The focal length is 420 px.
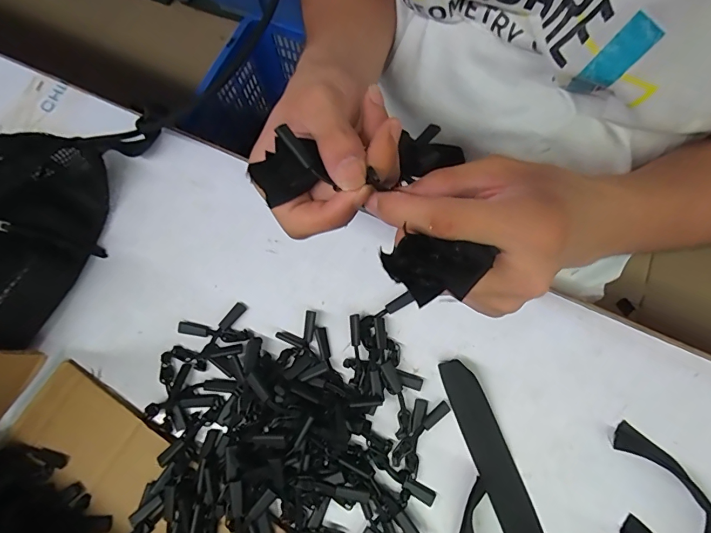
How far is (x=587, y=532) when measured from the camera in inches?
11.21

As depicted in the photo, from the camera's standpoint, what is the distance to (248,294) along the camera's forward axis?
13.31 inches

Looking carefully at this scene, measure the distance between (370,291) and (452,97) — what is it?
166 millimetres

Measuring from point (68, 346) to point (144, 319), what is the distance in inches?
2.45

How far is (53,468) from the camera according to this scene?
305mm

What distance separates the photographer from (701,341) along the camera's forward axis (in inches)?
50.99

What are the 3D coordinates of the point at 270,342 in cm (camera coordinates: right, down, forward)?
(-6.6, 6.0, 32.8)

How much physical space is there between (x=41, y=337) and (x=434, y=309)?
1.022 feet

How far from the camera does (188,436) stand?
0.994 feet

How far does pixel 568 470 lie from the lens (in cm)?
29.5

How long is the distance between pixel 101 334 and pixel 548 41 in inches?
15.25

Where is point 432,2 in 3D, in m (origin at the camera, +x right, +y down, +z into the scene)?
(0.055, -0.189, 0.299)

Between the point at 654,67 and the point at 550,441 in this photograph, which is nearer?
the point at 654,67

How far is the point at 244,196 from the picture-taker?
35.9 cm

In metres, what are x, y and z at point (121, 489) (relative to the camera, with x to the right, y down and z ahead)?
(-0.169, 0.161, 0.302)

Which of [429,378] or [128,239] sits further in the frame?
[128,239]

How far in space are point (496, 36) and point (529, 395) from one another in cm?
26.4

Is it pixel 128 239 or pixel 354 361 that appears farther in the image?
pixel 128 239

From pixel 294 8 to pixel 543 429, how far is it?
3.752 feet

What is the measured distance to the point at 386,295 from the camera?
13.04 inches

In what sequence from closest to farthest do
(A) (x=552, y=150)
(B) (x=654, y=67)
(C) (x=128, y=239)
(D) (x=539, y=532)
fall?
(B) (x=654, y=67), (D) (x=539, y=532), (A) (x=552, y=150), (C) (x=128, y=239)

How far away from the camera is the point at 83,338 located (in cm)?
33.4

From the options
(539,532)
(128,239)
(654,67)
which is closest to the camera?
(654,67)
